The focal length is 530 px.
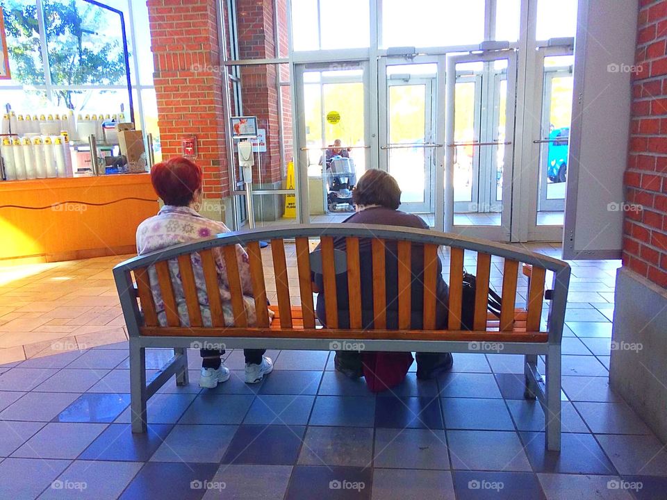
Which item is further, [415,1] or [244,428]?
[415,1]

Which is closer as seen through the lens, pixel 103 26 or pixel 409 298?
pixel 409 298

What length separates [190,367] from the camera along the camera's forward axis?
3.06 metres

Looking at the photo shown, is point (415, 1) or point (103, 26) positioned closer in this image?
point (415, 1)

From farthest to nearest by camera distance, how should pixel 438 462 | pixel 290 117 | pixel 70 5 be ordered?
1. pixel 70 5
2. pixel 290 117
3. pixel 438 462

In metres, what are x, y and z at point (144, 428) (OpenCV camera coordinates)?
(-0.84, 0.79, 2.35)

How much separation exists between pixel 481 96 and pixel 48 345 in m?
5.35

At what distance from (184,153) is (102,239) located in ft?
4.75

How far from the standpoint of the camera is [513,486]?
1.90 metres

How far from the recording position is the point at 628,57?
7.72ft

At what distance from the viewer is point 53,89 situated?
11086mm

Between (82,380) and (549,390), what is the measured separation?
2400 millimetres

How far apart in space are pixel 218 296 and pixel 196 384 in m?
0.84

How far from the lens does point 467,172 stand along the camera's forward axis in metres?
7.04

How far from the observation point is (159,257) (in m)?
2.14

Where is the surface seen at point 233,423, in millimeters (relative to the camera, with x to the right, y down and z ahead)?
(-451, 788, 2395)

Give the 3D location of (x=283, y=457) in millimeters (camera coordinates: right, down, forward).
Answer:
(-200, 834, 2127)

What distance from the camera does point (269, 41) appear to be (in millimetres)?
7574

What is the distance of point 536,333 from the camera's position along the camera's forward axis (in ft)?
6.83

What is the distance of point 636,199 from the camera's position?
237 cm

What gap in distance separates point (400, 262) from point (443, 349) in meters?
0.41

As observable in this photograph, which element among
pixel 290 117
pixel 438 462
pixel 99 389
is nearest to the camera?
pixel 438 462

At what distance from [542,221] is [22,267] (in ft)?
20.8
